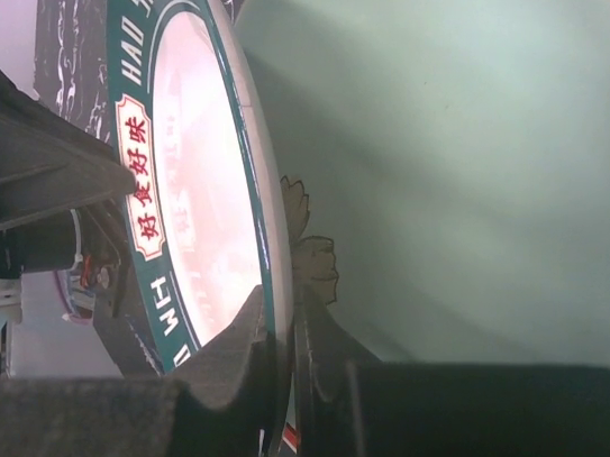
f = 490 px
what is distance of the point at <144, 197> to the camera
Give it in cm. No need to be exact. Leave out the unit.
26

Compare the depth of the point at <589, 180> and the point at <248, 350>. Which is farther?
point at <589, 180>

Which lies at the greater depth: the point at <420, 100> or the point at <201, 319>?
point at <201, 319>

Would you say the point at <313, 263> is behind the point at <389, 69>, depth-wise, from the camera's view? Write 1 for yes and 0 for no.
1

Give the 3D distance separating the point at <589, 180> and the point at <248, 350>. Give it in cm. No need to be exact. Leave out the unit.
10

